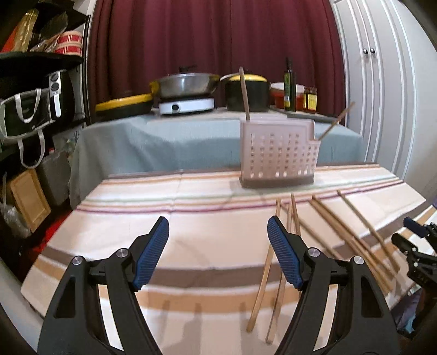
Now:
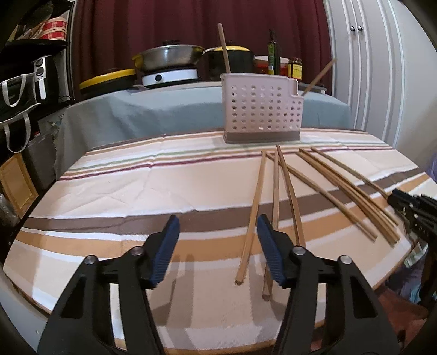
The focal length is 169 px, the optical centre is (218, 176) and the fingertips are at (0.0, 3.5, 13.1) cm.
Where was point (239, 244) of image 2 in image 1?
[251, 301]
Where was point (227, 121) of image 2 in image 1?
[244, 166]
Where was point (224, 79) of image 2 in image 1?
[244, 125]
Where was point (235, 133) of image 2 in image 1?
[251, 180]
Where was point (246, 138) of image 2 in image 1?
[262, 183]
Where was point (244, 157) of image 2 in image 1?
[259, 208]
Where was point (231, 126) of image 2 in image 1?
[248, 173]
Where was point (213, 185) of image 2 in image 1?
[231, 241]
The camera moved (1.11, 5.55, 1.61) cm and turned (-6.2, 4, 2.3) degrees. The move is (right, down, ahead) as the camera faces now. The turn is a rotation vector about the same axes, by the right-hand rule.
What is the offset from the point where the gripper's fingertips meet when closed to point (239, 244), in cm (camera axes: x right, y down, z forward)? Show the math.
In image 1: (251, 301)
Lens distortion: too large to triangulate
Depth by eye ≈ 14.4 cm
Right of the camera ≈ 1.9 cm
Down from the camera ≈ 6.2 cm
Offset = (right, down, depth) - fingertips = (1.9, 6.2, 14.4) - (0.0, 3.5, 13.1) = (1.9, 2.7, 1.3) cm
Between the fingers? no
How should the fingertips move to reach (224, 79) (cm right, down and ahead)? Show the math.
In image 1: (244, 125)
Lens distortion: too large to triangulate
Depth by eye ≈ 28.2 cm
Right of the camera ≈ 1.2 cm
Down from the camera ≈ -18.6 cm
Offset = (right, down, depth) - fingertips = (1.2, -18.6, 28.2) - (0.0, 3.5, 13.1) = (1.2, -22.1, 15.1) cm
Between the fingers? no
